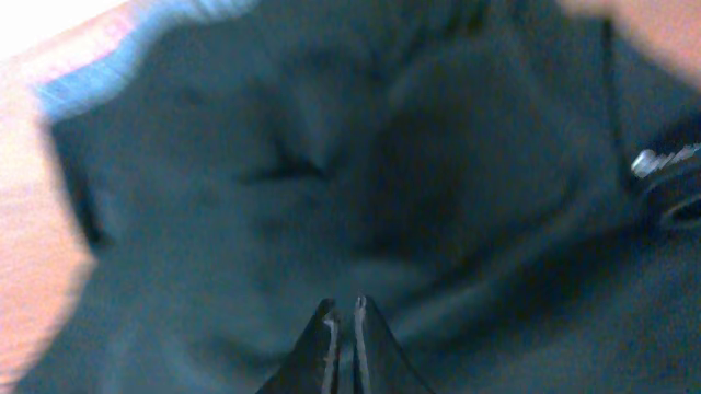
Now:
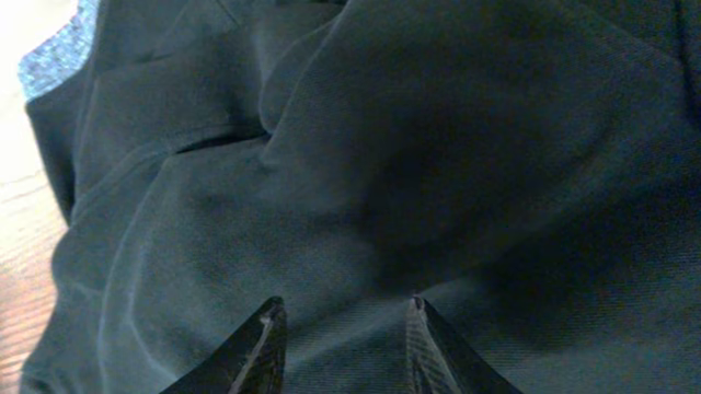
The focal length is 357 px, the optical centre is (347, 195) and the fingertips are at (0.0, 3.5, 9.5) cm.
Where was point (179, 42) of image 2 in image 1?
[227, 87]
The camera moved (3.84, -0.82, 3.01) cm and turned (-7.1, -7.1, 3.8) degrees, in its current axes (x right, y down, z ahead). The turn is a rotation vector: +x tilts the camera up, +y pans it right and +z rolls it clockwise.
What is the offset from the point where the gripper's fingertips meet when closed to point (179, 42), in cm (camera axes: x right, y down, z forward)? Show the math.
Same point in image 1: (227, 87)
Lens distortion: small
Corrected for the turn = (227, 87) rotated by (7.1, 7.1, -3.8) degrees = (262, 48)
Disparity in x = 262 - 179 = 83 px
Pixels from centre = 262 - 347 = -85 px
Depth = (focal length · move right - pixels from centre · move ahead) / disparity = (357 · 3.84 - (-85) · 3.01) / 83 = (1370.88 - (-255.85)) / 83 = 1626.73 / 83 = 19.6 cm
Right of the camera = (x - centre x) · depth / focal length = (179 - 347) · 19.6 / 357 = -9.2 cm
Down from the camera = (y - centre y) · depth / focal length = (42 - 195) · 19.6 / 357 = -8.4 cm
From the fingertips = (right, down, depth) - fingertips = (-9.2, -8.4, 19.6) - (0.0, 3.5, 9.5) = (-9.2, -11.9, 10.1) cm
Between the fingers? no
